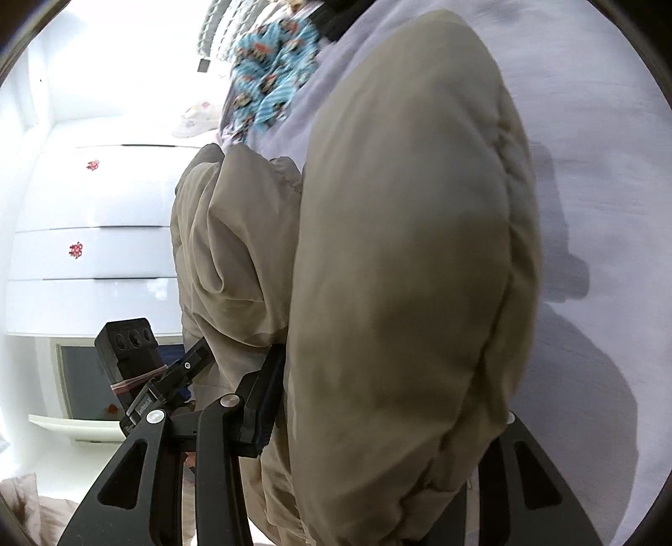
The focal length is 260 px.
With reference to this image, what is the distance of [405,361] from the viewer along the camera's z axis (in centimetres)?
6.1

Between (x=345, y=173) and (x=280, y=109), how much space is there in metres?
0.54

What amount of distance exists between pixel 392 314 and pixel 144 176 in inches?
84.00

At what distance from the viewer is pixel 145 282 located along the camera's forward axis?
1.47 meters

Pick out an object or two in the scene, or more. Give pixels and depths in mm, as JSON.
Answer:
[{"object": "jacket", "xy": [402, 261], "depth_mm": 61}]

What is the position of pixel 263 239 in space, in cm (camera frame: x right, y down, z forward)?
(-2.5, -1.8, 9.6)

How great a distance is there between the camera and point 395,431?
0.06m

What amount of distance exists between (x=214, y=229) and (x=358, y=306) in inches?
2.61

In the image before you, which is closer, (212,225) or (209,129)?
(212,225)

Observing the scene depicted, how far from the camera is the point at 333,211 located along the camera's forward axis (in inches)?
2.93

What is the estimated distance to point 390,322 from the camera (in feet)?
0.20

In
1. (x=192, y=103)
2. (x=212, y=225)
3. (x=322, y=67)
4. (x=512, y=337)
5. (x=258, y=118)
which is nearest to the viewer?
(x=512, y=337)

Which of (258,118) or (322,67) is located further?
(258,118)

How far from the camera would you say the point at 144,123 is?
1.34 metres

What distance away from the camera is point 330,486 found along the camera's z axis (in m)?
0.06

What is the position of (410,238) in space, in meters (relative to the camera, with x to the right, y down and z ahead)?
(0.020, -0.012, 0.060)

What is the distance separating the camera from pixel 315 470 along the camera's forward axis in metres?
0.07

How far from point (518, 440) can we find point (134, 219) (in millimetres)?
1994
